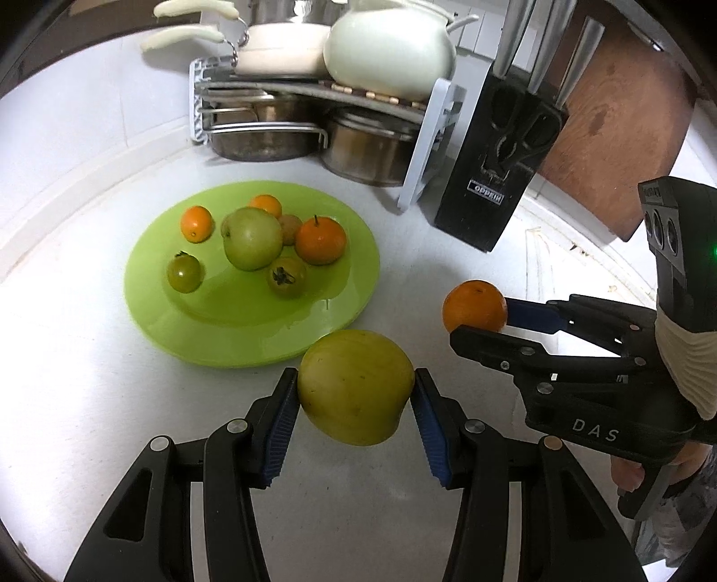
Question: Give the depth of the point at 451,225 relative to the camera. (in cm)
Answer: Depth: 30.3 cm.

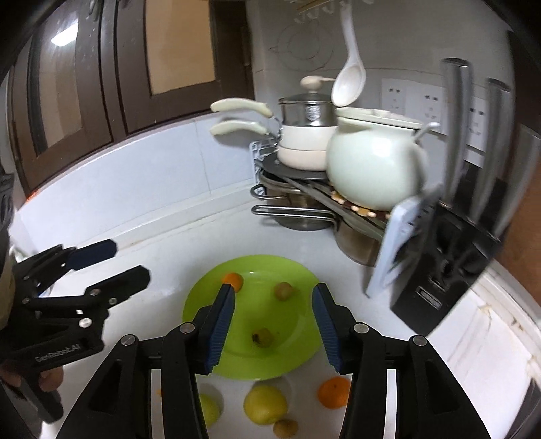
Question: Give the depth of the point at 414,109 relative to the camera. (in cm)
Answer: Depth: 27.5 cm.

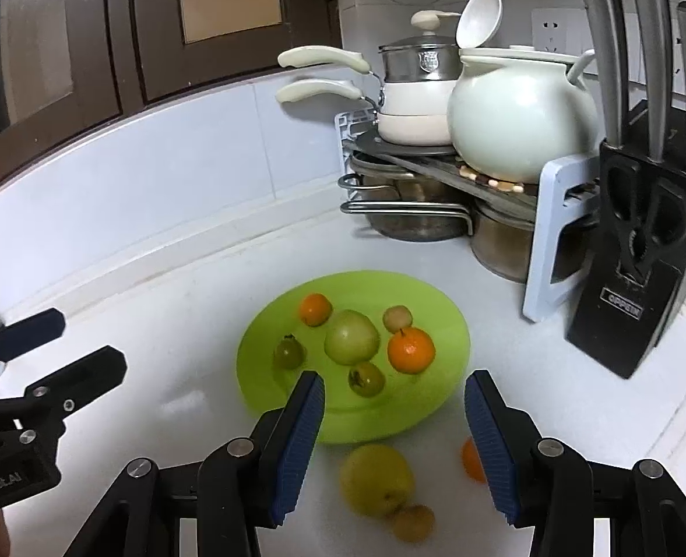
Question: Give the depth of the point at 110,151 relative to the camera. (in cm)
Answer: Depth: 43.4 cm.

